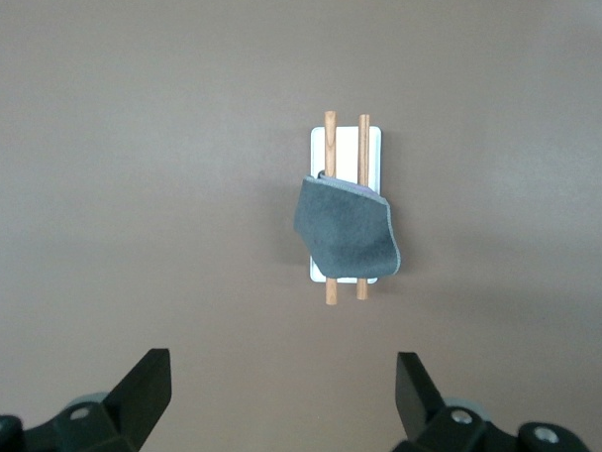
Given the point at [161, 403] and the towel at [346, 235], the farther one from the lens is the towel at [346, 235].
